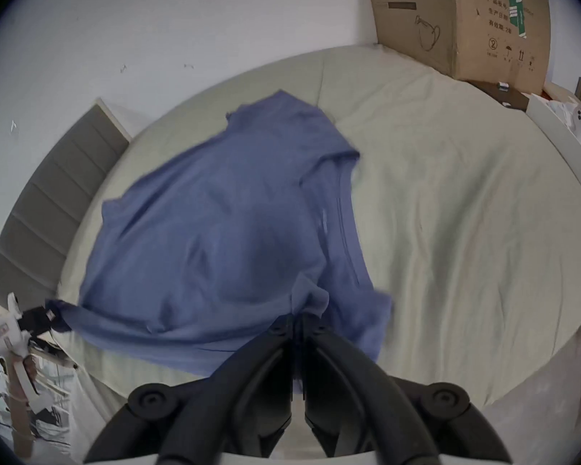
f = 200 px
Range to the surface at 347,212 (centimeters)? 21.2cm
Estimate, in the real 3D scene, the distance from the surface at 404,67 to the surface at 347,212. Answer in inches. 22.1in
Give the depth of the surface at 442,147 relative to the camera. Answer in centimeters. 22.4cm
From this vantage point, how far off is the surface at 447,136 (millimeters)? 233mm
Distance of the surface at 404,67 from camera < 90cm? yes
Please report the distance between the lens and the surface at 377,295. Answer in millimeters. 162mm
